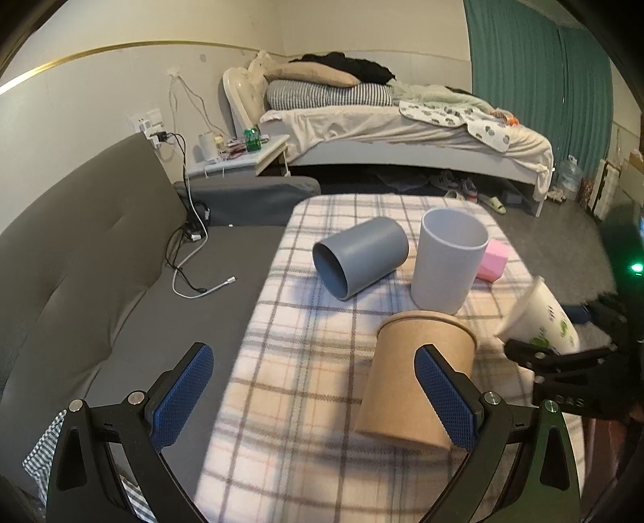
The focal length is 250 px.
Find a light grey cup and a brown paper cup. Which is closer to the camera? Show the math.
Light grey cup: at (356, 256), depth ≈ 25.4 cm
Brown paper cup: at (397, 412), depth ≈ 12.6 cm
Comparison: 12.6 < 25.4
Answer: brown paper cup
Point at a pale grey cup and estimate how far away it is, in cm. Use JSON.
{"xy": [437, 284], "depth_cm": 22.2}
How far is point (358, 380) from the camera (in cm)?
21.3
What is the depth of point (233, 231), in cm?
82.1
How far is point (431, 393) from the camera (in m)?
0.087
